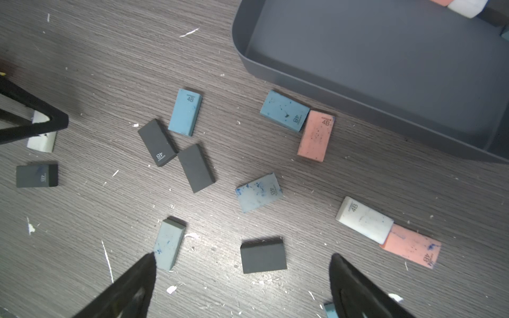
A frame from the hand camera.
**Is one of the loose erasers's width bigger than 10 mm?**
yes

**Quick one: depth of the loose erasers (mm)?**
191 mm

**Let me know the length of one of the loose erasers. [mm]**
45 mm

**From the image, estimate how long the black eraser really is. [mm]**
45 mm

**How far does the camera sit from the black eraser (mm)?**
179 mm

